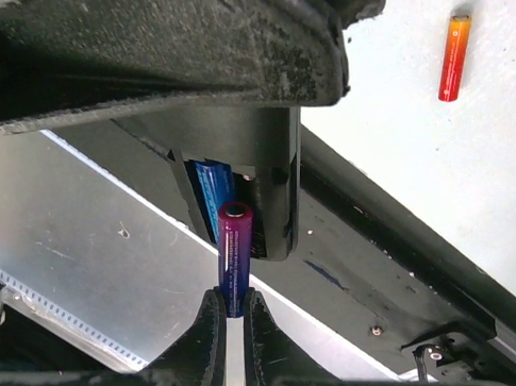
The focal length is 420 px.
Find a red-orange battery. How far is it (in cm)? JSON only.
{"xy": [460, 23], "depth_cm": 20.9}
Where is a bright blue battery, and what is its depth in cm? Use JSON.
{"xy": [216, 180], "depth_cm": 11.3}
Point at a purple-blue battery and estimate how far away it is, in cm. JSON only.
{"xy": [234, 213], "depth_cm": 12.2}
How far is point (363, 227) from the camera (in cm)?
33.5
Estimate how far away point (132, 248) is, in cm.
46.0
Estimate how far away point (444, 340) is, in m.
0.384
